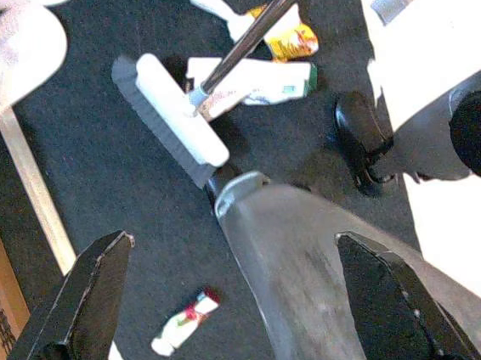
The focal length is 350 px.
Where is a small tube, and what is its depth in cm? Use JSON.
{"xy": [183, 323], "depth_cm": 63.7}
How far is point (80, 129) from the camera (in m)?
0.59
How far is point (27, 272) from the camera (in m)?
0.63
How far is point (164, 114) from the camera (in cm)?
55.6
